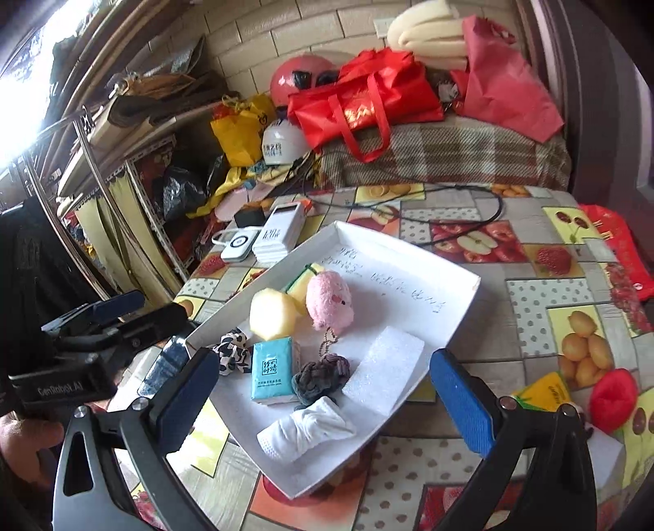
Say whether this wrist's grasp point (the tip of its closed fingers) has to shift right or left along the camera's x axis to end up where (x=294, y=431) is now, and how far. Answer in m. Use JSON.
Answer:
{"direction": "left", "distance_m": 0.028}

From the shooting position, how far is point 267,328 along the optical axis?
290mm

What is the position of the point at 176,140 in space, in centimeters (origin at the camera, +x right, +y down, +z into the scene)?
(-69.1, -63.6, 89.9)

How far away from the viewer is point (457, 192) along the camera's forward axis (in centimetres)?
46.4

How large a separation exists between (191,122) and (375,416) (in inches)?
46.77

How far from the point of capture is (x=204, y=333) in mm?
313

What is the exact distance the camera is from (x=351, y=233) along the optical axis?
38.7cm

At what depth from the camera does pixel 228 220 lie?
0.85 m

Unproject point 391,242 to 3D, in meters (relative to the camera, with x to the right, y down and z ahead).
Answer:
(0.091, -0.046, 0.334)

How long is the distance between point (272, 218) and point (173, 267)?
0.80 metres

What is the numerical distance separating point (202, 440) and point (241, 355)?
0.12m

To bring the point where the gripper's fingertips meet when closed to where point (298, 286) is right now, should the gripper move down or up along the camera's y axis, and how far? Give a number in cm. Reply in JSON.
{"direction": "up", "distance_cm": 2.5}

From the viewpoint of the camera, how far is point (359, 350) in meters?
0.27

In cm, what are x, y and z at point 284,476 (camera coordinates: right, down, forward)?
(-3.7, 18.2, 17.4)

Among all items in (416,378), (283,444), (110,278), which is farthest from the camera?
(110,278)

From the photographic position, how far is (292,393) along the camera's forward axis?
0.23 meters

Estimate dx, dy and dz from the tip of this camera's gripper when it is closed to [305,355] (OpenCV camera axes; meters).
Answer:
(-0.024, 0.055, 0.154)

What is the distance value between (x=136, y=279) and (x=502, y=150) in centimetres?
180.4

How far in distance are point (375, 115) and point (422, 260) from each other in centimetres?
41.2

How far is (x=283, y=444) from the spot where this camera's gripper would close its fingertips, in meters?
0.13

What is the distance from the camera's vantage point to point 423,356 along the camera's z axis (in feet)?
0.79

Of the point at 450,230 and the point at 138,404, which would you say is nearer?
the point at 138,404

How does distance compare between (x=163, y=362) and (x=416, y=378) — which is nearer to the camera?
(x=416, y=378)

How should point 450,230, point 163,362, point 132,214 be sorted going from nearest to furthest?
point 163,362, point 450,230, point 132,214

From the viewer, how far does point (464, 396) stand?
75 millimetres

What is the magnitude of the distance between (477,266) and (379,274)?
5.72 inches

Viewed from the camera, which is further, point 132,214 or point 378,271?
point 132,214
